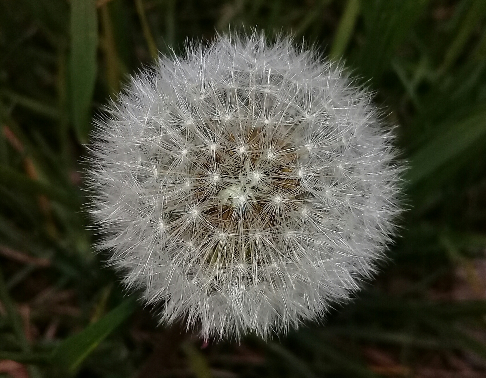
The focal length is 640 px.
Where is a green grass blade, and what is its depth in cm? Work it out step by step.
Location: (91, 336)
Edges: (56, 363), (135, 301)
Size in pixels = sqrt((135 - 56)^2 + (363 - 301)^2) = 100 px
Actual size ≈ 1.5 cm
Distance = focal length * actual size / size in pixels = 640 * 1.5 / 100 = 9.6 cm
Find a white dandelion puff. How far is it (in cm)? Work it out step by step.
Location: (244, 187)
Edges: (88, 170), (399, 201)
Size in pixels = sqrt((399 - 88)^2 + (201 - 170)^2) = 313 px
Actual size ≈ 4.7 cm
Distance = focal length * actual size / size in pixels = 640 * 4.7 / 313 = 9.6 cm
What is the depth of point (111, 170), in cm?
9.9
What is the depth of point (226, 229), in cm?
9.5
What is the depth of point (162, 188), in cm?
9.6
